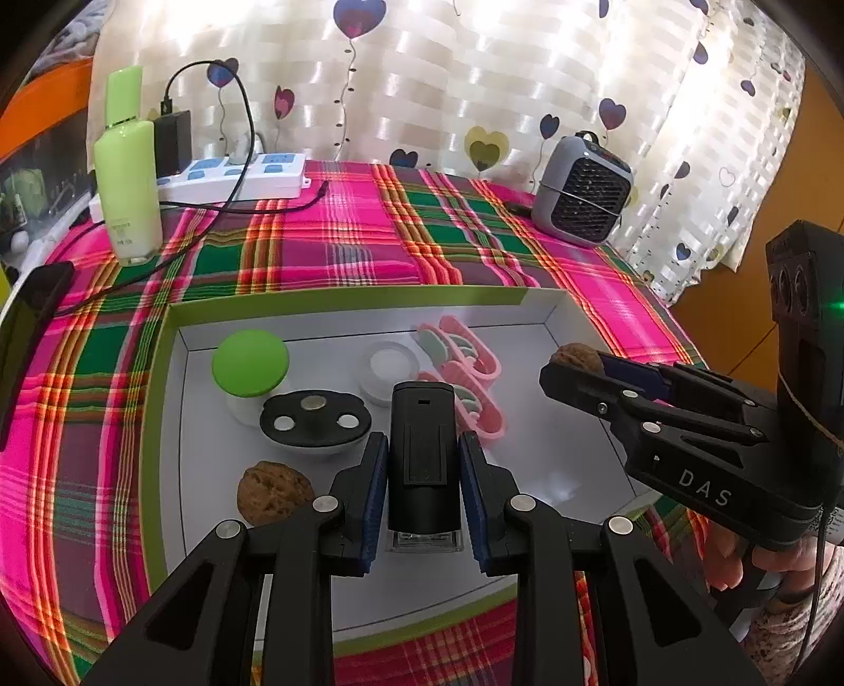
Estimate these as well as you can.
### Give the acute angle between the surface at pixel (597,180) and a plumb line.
approx. 4 degrees

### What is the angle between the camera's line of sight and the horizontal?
approx. 46 degrees

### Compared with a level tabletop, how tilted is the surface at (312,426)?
approx. 20 degrees

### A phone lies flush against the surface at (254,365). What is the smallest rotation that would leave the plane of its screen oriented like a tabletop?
approx. 4 degrees

